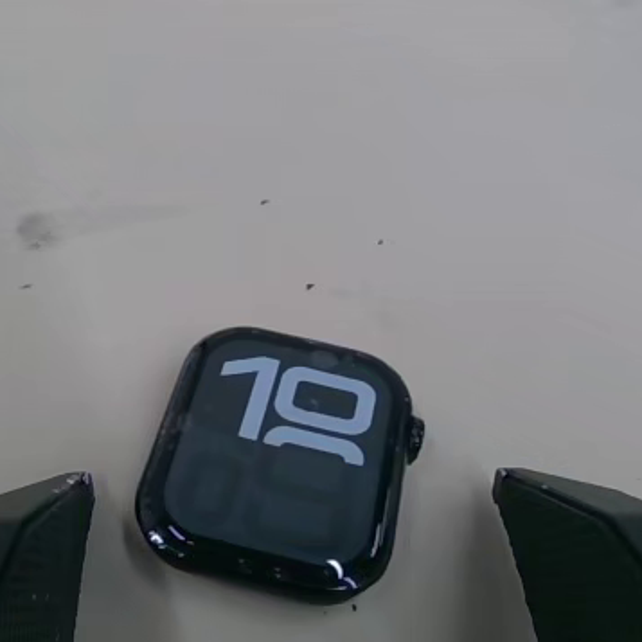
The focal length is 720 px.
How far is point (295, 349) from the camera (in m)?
0.114
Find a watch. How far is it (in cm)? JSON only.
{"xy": [288, 437], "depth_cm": 10.6}
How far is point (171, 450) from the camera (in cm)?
10.5
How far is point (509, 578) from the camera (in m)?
0.107
